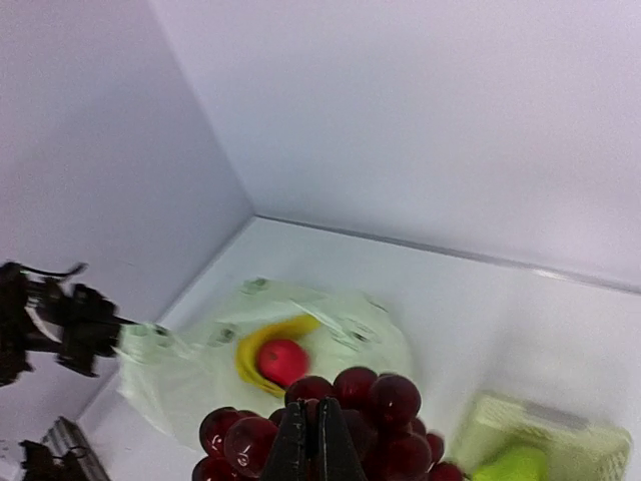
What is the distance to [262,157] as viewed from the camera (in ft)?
2.41

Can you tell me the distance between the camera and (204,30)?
53.6cm

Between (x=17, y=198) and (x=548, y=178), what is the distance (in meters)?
0.89

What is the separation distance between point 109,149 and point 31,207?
0.20m

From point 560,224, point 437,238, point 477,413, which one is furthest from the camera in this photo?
point 437,238

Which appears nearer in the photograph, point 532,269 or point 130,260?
point 532,269

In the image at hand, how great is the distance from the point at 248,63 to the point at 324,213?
363 mm

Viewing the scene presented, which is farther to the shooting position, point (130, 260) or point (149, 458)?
point (130, 260)

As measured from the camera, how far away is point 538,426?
311 millimetres

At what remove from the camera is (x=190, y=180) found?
0.80 metres

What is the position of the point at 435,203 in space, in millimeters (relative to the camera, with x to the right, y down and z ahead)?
(215, -66, 580)

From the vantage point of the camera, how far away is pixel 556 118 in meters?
0.35

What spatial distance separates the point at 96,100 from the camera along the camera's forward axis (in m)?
0.56

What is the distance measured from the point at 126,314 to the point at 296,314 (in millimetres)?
427

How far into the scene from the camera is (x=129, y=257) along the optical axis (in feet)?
2.29

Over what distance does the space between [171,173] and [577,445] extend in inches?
35.71

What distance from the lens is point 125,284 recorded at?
695 mm

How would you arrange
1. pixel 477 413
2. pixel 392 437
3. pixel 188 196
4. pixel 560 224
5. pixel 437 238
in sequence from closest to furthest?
pixel 392 437 < pixel 477 413 < pixel 560 224 < pixel 437 238 < pixel 188 196

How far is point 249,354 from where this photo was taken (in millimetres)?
530

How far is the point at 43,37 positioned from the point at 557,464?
105.2 centimetres

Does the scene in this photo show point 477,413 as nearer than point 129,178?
Yes

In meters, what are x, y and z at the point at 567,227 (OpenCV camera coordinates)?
(0.411, -0.021, 0.453)

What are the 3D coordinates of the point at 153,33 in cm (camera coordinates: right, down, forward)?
(-35.9, -46.6, 62.0)
